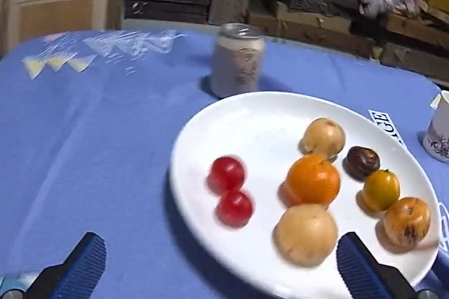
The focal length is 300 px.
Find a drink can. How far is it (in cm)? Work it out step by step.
Location: (238, 60)
Edges: (212, 57), (261, 66)
Span in pixels = √((261 - 212)² + (66 - 57)²) = 50 px
Actual span ≈ 6.2 cm
Depth = focal length · actual span / span in pixels = 300 · 6.2 / 50 = 37.2 cm
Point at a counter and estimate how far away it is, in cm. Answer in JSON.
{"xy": [80, 151], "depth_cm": 27.7}
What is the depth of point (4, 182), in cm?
23.1
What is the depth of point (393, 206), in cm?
22.0
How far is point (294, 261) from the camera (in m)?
0.206
